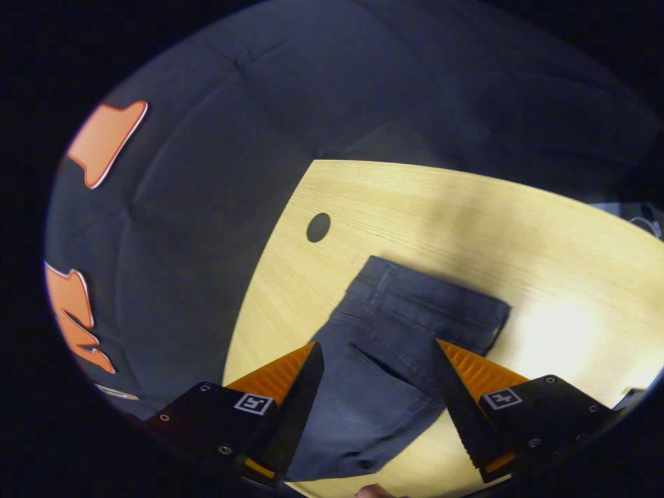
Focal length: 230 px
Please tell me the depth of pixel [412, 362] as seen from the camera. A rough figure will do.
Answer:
Roughly 18 cm
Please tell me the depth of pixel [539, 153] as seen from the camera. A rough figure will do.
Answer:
Roughly 39 cm
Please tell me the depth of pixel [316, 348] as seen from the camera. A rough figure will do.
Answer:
Roughly 14 cm
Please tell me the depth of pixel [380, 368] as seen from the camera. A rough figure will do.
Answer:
Roughly 20 cm
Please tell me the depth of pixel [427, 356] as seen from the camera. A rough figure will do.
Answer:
Roughly 18 cm
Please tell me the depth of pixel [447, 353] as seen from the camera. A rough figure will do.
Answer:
Roughly 11 cm
